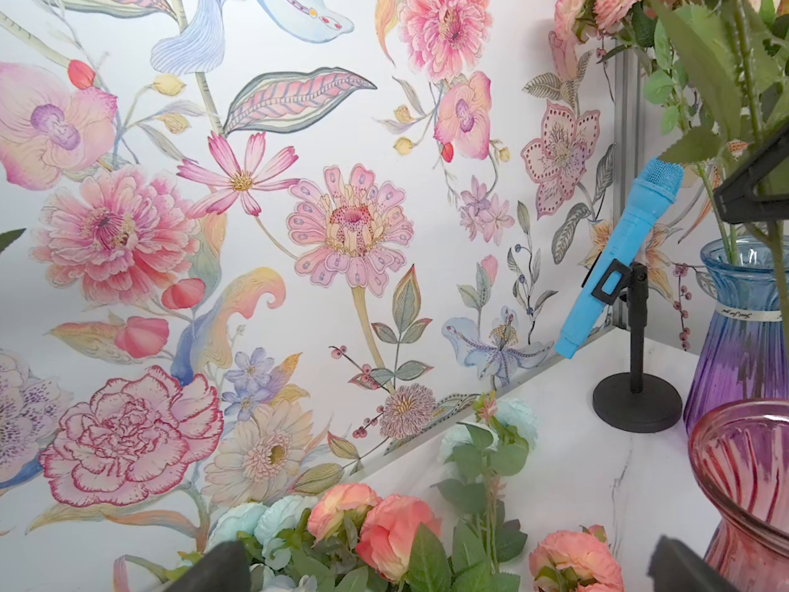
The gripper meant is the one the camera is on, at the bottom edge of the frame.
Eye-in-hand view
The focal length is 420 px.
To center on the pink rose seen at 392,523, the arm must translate left.
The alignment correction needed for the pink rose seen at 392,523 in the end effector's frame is 51 mm left and 219 mm down.
